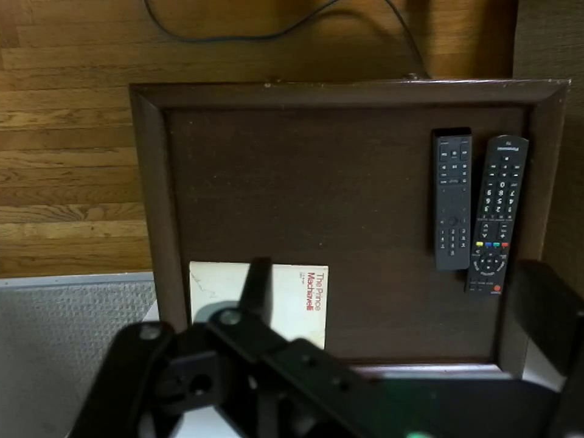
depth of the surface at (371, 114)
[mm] 541 millimeters
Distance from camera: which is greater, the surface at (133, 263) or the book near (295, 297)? the surface at (133, 263)
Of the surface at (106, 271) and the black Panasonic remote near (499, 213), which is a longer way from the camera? the surface at (106, 271)
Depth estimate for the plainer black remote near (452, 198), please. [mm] 549 millimeters
